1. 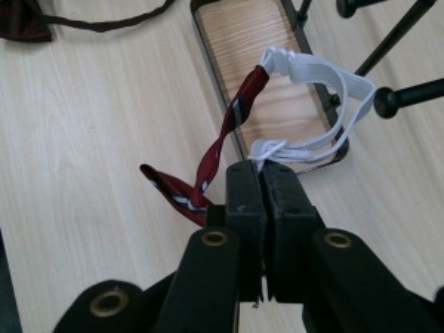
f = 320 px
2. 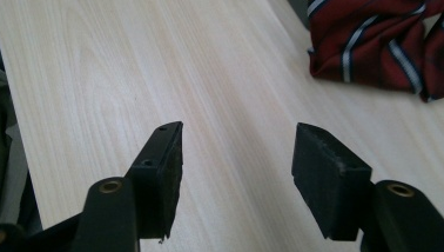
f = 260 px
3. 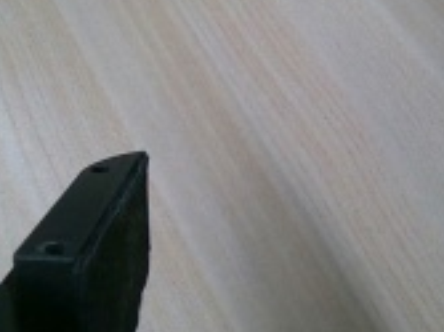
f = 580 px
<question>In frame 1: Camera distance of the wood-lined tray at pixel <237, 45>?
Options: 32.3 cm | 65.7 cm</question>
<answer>32.3 cm</answer>
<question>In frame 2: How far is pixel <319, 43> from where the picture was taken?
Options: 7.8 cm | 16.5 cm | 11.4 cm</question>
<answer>16.5 cm</answer>
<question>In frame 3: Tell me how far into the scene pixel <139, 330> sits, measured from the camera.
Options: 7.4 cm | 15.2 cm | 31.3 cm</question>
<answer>15.2 cm</answer>
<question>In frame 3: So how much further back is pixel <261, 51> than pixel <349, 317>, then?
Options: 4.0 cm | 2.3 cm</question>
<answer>2.3 cm</answer>
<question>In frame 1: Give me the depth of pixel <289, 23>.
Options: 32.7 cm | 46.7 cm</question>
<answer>32.7 cm</answer>
